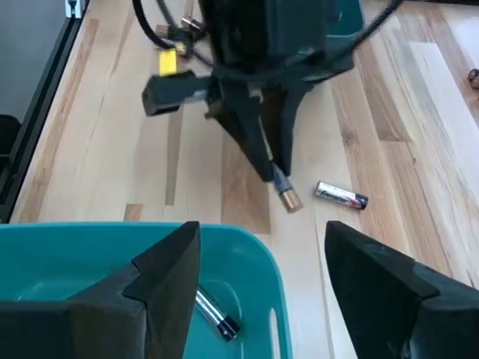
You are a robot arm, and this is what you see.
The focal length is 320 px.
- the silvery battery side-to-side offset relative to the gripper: 10 cm right.
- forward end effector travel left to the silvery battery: 19 cm.
